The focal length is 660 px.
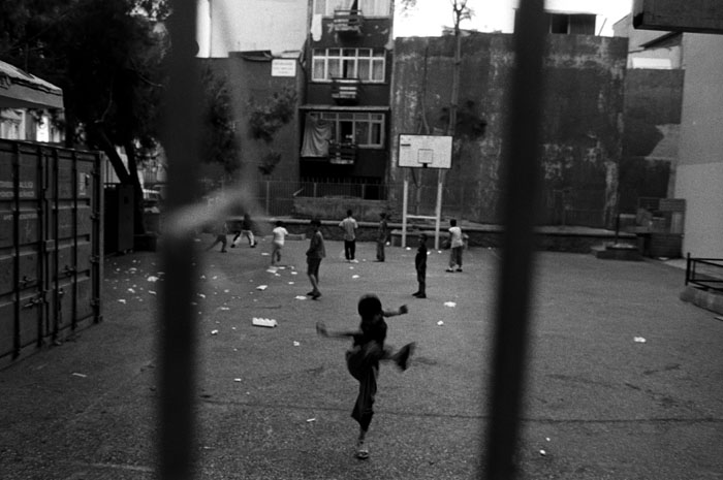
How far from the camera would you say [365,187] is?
2812 centimetres

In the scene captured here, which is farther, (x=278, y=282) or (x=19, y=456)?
(x=278, y=282)

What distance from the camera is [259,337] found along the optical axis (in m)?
8.40

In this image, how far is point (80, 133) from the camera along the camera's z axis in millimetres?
15742

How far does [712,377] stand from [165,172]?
24.5 feet

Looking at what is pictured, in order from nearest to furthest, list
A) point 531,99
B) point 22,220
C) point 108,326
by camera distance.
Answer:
1. point 531,99
2. point 22,220
3. point 108,326

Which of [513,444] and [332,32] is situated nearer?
[513,444]

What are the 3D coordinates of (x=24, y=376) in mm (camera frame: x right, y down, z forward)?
(-3162, 1278, 6207)

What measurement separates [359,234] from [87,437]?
20.5 meters

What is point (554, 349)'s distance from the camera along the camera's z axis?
824cm

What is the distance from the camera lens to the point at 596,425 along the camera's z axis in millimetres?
5422

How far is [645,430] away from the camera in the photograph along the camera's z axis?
17.5 feet

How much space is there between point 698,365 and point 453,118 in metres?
20.8

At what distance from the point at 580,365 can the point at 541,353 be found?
586 mm

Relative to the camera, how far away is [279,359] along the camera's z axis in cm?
725

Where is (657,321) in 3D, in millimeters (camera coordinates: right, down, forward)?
(4791, 1321, 10719)

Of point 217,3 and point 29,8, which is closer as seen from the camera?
point 217,3

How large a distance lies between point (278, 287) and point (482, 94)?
1505 centimetres

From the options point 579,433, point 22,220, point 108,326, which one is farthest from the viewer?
point 108,326

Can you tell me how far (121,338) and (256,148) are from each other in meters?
6.85

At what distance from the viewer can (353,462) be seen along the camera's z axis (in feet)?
14.7

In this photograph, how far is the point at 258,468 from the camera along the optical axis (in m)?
4.34

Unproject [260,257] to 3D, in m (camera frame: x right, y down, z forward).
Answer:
(-0.50, 0.09, 3.28)
